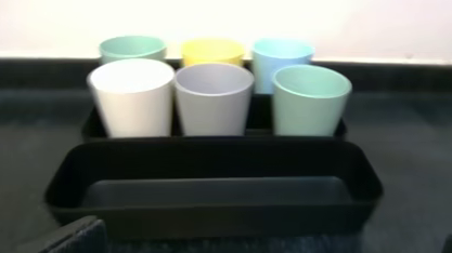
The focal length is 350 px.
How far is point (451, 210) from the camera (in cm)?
32.6
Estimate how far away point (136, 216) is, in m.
0.255
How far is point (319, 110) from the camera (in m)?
0.325
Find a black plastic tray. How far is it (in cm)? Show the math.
Location: (215, 217)
Endpoints: (45, 192), (379, 181)
Apparent span = √((379 - 45)² + (192 - 181)²) = 334 px
True span ≈ 25.8 cm
Distance from the camera = focal length × true span / apparent span = 350 × 25.8 / 334 = 27.0 cm
